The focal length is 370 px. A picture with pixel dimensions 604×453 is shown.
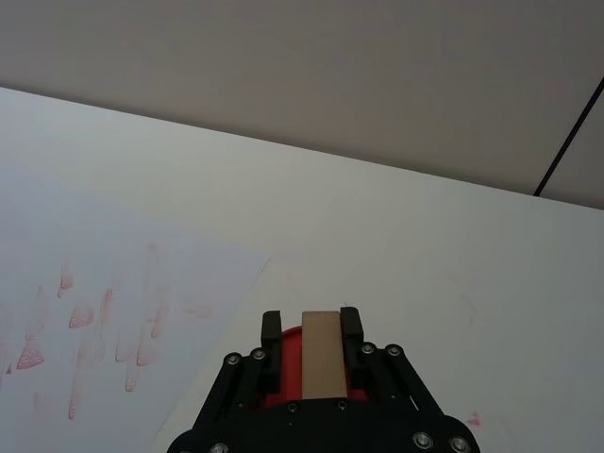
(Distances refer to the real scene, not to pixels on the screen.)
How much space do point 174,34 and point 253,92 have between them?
85 mm

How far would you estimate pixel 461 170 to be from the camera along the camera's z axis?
32.9 centimetres

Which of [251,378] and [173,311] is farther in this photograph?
[173,311]

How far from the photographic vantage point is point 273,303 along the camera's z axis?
229 millimetres

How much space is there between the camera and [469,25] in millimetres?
259

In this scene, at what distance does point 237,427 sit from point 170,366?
104 millimetres

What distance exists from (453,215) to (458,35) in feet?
0.433

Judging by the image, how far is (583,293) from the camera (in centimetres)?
24.7

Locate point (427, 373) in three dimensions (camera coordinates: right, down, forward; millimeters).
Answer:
(69, 80, 201)

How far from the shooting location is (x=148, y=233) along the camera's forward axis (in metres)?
0.263

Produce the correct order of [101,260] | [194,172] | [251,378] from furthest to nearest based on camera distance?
[194,172]
[101,260]
[251,378]

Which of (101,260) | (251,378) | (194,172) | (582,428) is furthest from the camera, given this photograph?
(194,172)

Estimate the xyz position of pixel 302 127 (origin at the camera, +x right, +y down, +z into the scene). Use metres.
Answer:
(0.003, -0.093, 0.348)

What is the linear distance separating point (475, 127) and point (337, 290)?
7.14 inches

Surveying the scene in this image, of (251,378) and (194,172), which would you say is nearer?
(251,378)

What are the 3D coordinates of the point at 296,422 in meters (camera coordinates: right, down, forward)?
(-0.001, 0.056, 0.106)

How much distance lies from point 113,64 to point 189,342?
0.303 m

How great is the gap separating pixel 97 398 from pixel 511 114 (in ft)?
1.090

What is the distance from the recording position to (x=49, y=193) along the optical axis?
0.941 ft

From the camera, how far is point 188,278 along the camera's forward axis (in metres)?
0.238

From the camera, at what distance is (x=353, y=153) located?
34.8 cm

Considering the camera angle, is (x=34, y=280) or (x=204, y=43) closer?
(x=34, y=280)

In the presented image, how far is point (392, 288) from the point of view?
0.242 meters
